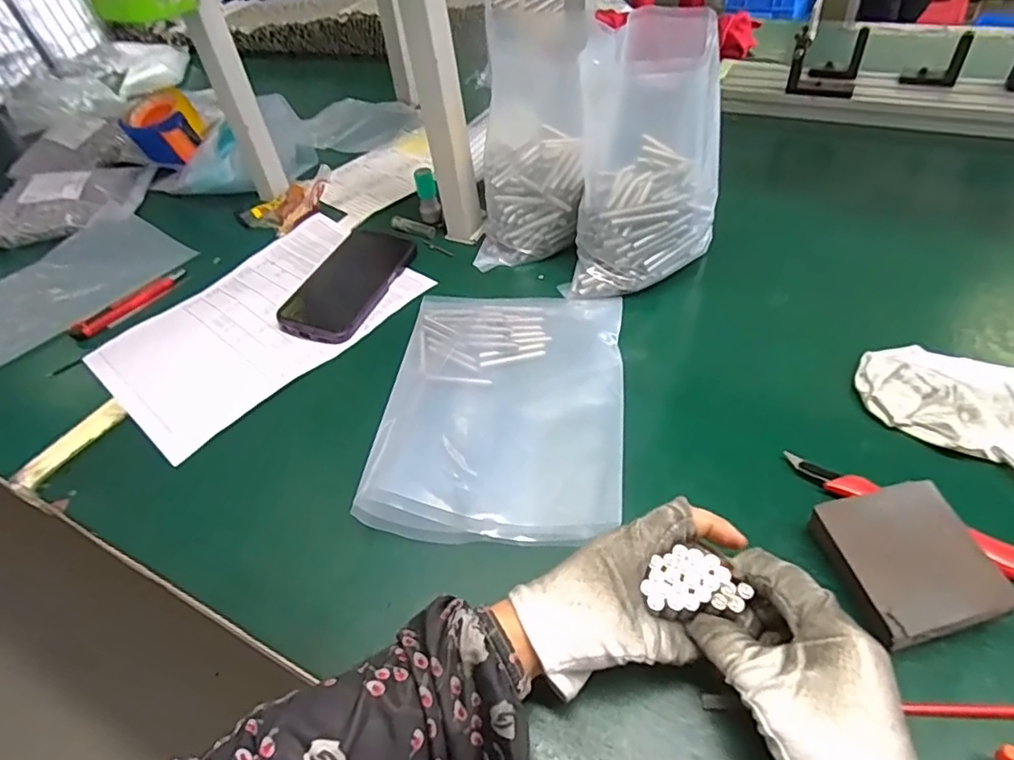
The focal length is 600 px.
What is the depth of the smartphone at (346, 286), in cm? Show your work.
Opposite edges: (397, 236), (300, 337)
Real span across the view ~ 14.5 cm
Apparent span = sqrt((397 - 300)**2 + (337 - 236)**2) = 140 px
Depth = focal length * real span / apparent span = 600 * 14.5 / 140 = 62.1 cm
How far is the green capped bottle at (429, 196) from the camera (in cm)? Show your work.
Opposite edges: (422, 167), (433, 225)
Real span across the view ~ 6.8 cm
Apparent span = sqrt((433 - 422)**2 + (225 - 167)**2) = 59 px
Depth = focal length * real span / apparent span = 600 * 6.8 / 59 = 69.2 cm
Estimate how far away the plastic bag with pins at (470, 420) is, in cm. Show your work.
Opposite edges: (352, 501), (622, 501)
Real span across the view ~ 21.5 cm
Apparent span = 622 - 352 = 270 px
Depth = focal length * real span / apparent span = 600 * 21.5 / 270 = 47.8 cm
